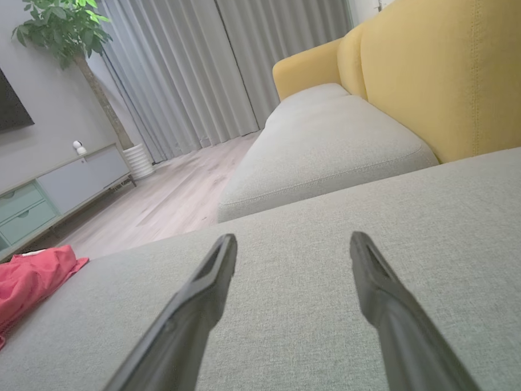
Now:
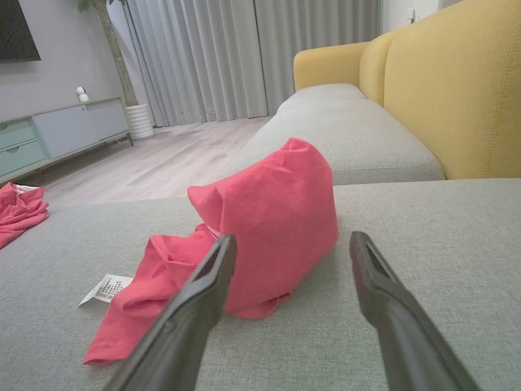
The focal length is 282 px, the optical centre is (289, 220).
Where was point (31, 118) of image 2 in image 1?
[35, 180]
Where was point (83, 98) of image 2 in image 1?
[81, 151]
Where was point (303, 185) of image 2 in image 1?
moved
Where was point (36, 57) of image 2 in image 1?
[30, 122]
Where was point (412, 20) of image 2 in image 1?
[379, 8]
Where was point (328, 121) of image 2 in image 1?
[313, 127]
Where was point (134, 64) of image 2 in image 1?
[123, 108]
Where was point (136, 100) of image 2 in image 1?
[130, 142]
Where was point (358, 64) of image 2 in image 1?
[336, 62]
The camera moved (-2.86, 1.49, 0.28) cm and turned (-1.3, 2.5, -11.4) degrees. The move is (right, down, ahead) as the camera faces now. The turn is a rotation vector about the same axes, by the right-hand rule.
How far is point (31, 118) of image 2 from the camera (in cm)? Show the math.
In image 1: (35, 180)
Lens distortion: too large to triangulate
Depth by eye ≈ 191.1 cm
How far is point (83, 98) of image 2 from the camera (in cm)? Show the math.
In image 1: (81, 151)
Lens distortion: small
Corrected for the turn = (81, 151) rotated by (1.3, -2.5, 11.4) degrees = (79, 99)
Disparity in x = 79 − 83 = -4 px, too small to triangulate
Depth by eye ≈ 267.6 cm
